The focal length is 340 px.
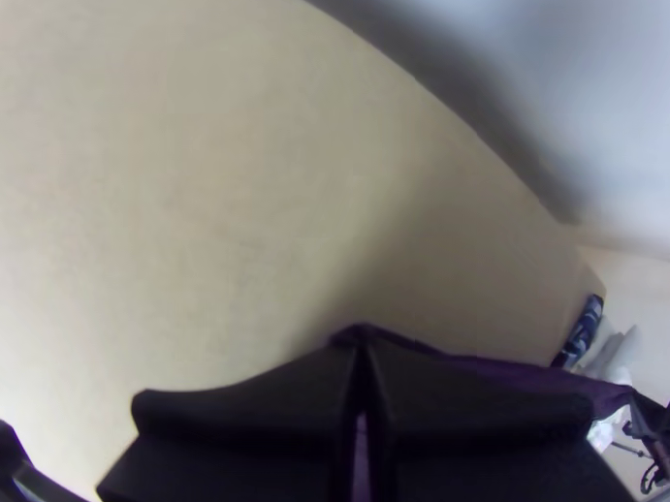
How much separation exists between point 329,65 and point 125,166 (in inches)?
5.04

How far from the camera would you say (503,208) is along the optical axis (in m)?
0.30

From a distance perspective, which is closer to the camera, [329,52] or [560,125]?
[329,52]

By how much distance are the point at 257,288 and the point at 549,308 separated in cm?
42.1

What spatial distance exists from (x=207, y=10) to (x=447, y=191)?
0.692ft

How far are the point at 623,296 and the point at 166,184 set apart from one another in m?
1.27

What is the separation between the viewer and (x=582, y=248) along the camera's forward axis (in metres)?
0.96

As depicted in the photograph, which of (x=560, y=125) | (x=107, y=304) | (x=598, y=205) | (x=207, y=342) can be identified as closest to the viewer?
(x=107, y=304)

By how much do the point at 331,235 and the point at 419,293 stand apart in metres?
0.09

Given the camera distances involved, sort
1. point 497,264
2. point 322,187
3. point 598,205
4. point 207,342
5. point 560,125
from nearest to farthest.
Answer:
1. point 207,342
2. point 322,187
3. point 497,264
4. point 560,125
5. point 598,205

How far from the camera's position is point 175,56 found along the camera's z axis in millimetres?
134

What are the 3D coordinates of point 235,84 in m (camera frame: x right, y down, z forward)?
(-0.053, -0.087, 0.154)

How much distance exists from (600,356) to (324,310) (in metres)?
0.55

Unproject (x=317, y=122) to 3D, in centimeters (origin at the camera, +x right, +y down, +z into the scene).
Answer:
(-1.1, -7.4, 18.3)

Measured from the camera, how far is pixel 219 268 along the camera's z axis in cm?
16.6

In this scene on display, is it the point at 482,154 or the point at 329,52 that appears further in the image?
the point at 482,154

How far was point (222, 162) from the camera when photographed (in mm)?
159

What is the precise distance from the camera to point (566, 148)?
45.0 cm

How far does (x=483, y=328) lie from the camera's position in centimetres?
30.6

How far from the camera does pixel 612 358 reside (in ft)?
1.35

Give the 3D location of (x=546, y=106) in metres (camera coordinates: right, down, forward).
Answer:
(0.295, -0.209, 0.373)

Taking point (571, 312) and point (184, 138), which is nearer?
point (184, 138)

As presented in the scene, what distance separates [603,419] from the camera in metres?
0.38
